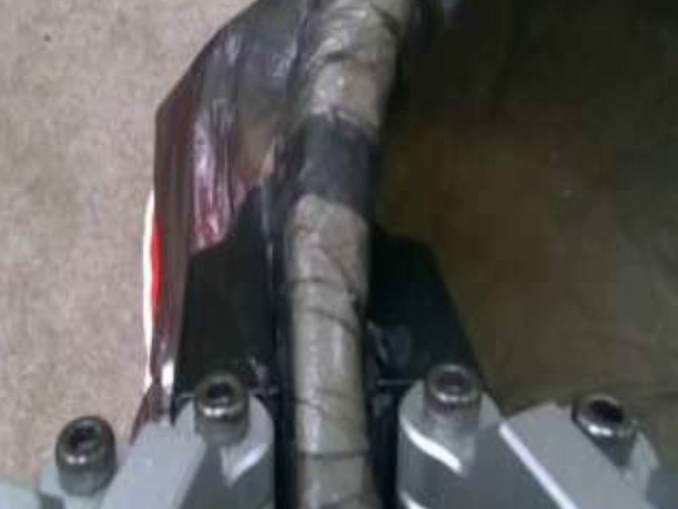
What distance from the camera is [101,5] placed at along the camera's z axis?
572 mm

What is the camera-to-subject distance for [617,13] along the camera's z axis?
201 millimetres

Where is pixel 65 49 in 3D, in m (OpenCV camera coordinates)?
(-0.222, -0.125, 0.547)

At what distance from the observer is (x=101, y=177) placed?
1.651ft

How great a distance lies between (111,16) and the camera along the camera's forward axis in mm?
568

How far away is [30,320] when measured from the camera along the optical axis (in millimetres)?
451

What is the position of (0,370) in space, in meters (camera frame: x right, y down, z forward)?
(-0.217, 0.057, 0.434)

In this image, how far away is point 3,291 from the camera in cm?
45.6

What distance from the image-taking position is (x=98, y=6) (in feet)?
1.875

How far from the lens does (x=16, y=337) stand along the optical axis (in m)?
0.444

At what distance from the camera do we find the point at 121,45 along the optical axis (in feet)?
1.823
